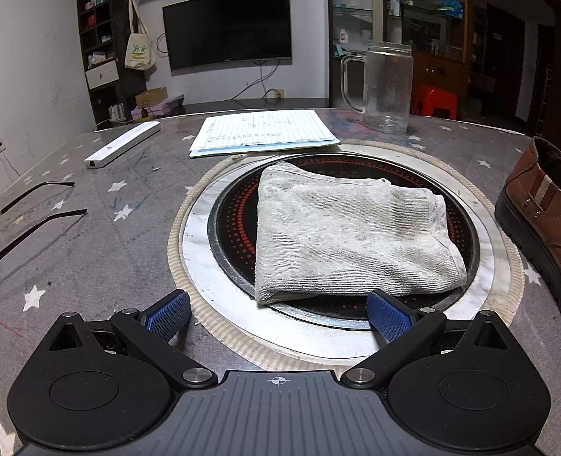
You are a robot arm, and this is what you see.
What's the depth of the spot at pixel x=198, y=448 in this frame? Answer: Depth: 0.038 m.
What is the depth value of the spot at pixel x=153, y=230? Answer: 0.214 m, roughly.
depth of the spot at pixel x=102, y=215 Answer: Around 0.235 m.
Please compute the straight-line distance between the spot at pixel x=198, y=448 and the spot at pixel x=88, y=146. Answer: It comes to 0.570 m.
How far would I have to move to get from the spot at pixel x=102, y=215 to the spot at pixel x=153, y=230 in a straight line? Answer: About 0.075 m.
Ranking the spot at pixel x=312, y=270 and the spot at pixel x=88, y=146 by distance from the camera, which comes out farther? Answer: The spot at pixel x=88, y=146 is farther.
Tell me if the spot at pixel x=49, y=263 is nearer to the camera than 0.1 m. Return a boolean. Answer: false
